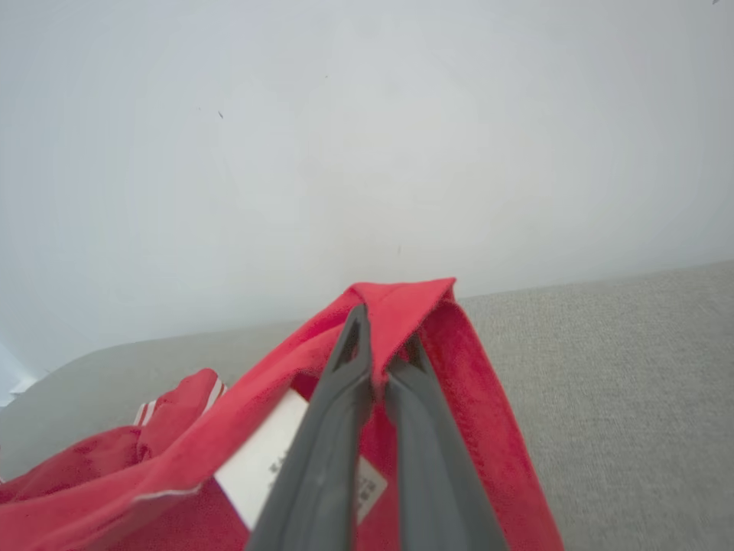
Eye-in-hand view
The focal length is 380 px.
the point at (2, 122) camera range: 65.0 centimetres
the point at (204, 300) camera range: 71.1 centimetres
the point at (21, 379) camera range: 104.1 centimetres
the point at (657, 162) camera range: 41.6 centimetres
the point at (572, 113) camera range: 42.2 centimetres
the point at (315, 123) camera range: 51.1 centimetres
